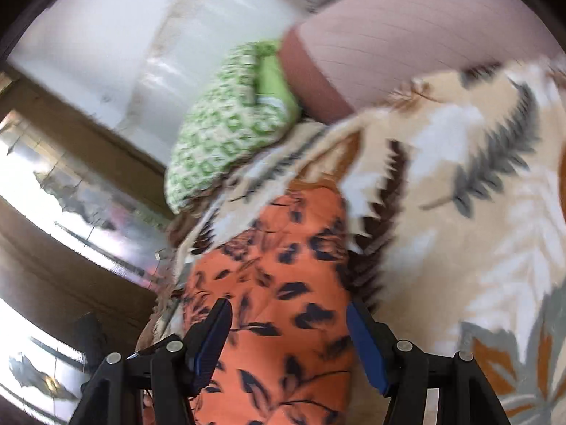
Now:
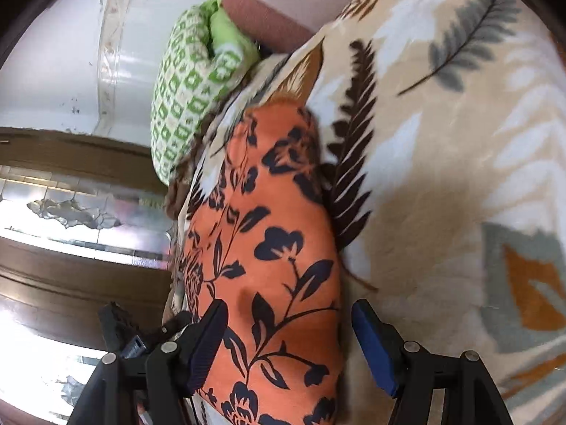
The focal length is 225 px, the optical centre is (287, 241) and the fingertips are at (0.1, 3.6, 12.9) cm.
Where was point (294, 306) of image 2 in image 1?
[322, 367]
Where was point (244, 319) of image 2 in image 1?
[275, 372]
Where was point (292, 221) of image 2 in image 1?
[330, 302]
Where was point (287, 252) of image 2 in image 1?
[322, 326]
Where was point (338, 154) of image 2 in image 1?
[363, 247]
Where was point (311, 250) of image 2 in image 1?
[339, 323]
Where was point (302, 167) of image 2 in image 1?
[342, 258]
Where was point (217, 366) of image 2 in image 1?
[228, 404]
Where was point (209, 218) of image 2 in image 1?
[221, 264]
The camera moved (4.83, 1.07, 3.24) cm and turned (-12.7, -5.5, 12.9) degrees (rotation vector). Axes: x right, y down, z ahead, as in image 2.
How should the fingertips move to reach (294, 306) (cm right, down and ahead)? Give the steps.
In image 1: (322, 367)
Lens distortion: too large to triangulate
Depth by eye ~ 11.6 cm
Right of the camera ~ 0.4 cm
Down from the camera ~ 3.5 cm
From the fingertips = (right, down, depth) - fingertips = (0.4, 3.5, 11.6) - (0.1, 3.6, 12.9) = (0.3, -0.1, -1.3) cm
Is that point where the fingertips would close? yes
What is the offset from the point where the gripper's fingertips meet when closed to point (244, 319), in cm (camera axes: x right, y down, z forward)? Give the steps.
In image 1: (275, 372)
Lens distortion: significant, but it mostly cancels in the depth
Corrected for the turn = (275, 372) rotated by (12.7, 5.5, -12.9) degrees = (318, 310)
Disparity in x = 318 - 244 = 74 px
Pixels from centre = 318 - 287 = 31 px
Depth = (focal length * move right - pixels from centre * move ahead) / disparity = (225 * 4.83 - 31 * 3.24) / 74 = (1086.75 - 100.44) / 74 = 986.31 / 74 = 13.3 cm
Right of the camera ~ -2.7 cm
Down from the camera ~ 4.9 cm
From the fingertips = (right, down, depth) - fingertips = (-2.7, 4.9, 13.3) - (0.1, 3.6, 12.9) = (-2.8, 1.3, 0.4) cm
Is that point where the fingertips would close? maybe
